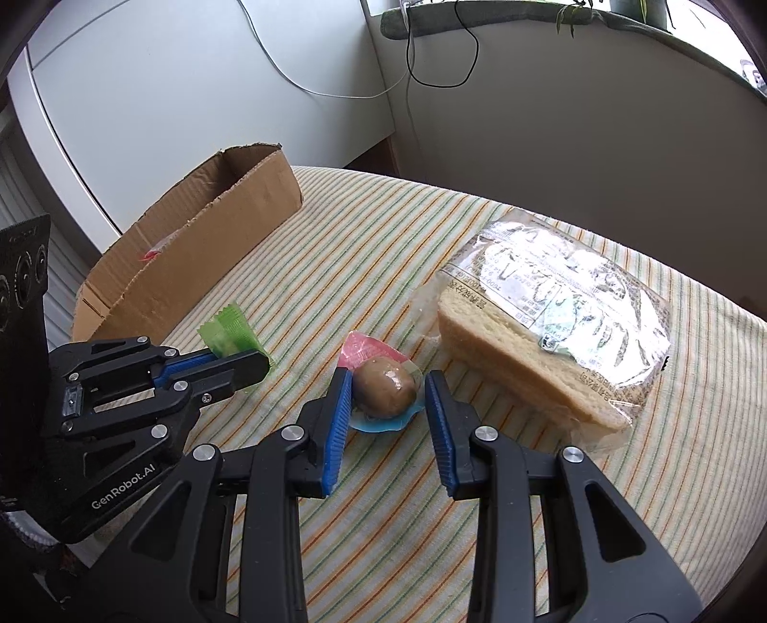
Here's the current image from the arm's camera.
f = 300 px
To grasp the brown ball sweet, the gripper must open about 1.0 inches.
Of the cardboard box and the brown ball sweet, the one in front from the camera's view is the brown ball sweet.
